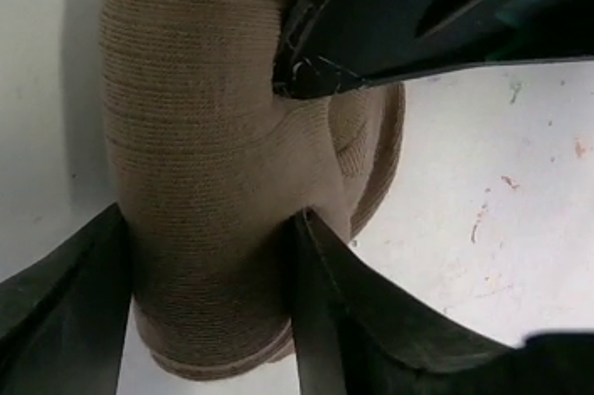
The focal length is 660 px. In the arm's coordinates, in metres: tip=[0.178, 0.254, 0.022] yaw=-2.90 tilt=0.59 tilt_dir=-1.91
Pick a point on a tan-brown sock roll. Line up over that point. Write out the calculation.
Tan-brown sock roll: pixel (216, 157)
Going straight down, the gripper lands at: (208, 218)
Offset right in the picture ≈ -0.003 m
Offset up in the picture ≈ 0.024 m
Picture right, in the arm's axes = (cos(yaw), sin(yaw)) = (cos(-2.90), sin(-2.90)) = (-0.971, -0.239)
Picture up, in the arm's axes = (-sin(yaw), cos(yaw)) = (0.239, -0.971)
Move = offset right * picture right + offset up * picture up = -0.003 * (-0.971, -0.239) + 0.024 * (0.239, -0.971) = (0.009, -0.023) m
New position = tip + move = (0.178, 0.254) + (0.009, -0.023) = (0.187, 0.231) m
Length of the move = sqrt(0.009^2 + (-0.023)^2) = 0.025 m
Lined up before the move (within 0.02 m)? 0.025 >= 0.02, so no
